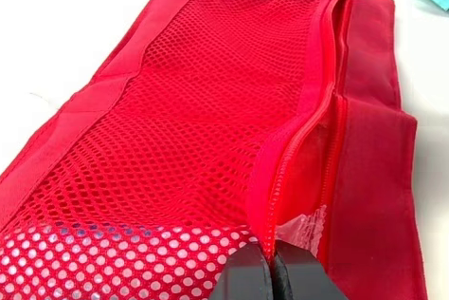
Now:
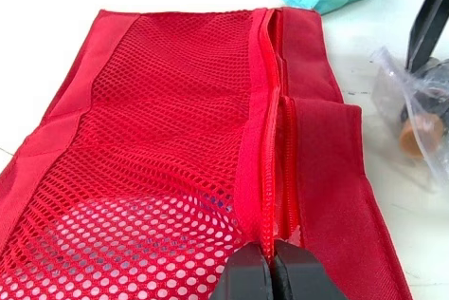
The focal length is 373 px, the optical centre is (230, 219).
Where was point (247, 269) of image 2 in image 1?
on the gripper
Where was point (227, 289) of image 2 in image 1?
on the gripper
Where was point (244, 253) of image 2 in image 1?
on the gripper
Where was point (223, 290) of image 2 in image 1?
on the gripper
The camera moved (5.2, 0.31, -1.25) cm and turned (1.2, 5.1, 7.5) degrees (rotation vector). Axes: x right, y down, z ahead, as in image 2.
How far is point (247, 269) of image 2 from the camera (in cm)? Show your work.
Match in image 1: it moves with the camera, so can't triangulate
Depth: about 7.7 cm
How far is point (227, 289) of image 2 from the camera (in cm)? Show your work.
Match in image 1: it moves with the camera, so can't triangulate
Depth: about 7.2 cm
